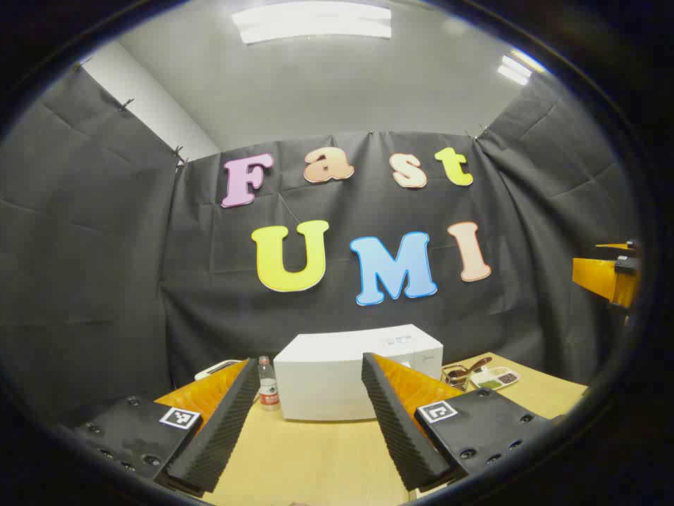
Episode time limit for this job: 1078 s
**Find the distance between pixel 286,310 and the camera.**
The distance between the lens and pixel 286,310 is 90.9 centimetres.

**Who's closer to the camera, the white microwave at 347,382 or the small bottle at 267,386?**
Of the white microwave at 347,382 and the small bottle at 267,386, the lower depth value goes to the white microwave.

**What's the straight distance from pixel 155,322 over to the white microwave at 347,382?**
The distance of pixel 155,322 from the white microwave at 347,382 is about 91.3 centimetres.

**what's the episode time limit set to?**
1078 s

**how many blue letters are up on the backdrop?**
one

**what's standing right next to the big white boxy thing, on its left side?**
a clear bottle with a red label

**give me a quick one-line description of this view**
A fisheye view past two black and orange gripper fingers shows a wooden table with a white boxy object and a bottle, in front of a black curtain with colorful letters spelling Fast UMI.

